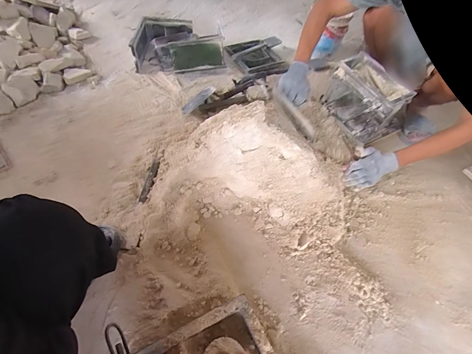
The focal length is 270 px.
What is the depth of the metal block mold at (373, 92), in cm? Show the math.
Edge pixels: (332, 73), (401, 127)
Real size: about 29.4 cm
Size in the image = sqrt((401 - 332)^2 + (127 - 73)^2) = 88 px
Depth = focal length * real size / size in the image = 270 * 29.4 / 88 = 90.2 cm
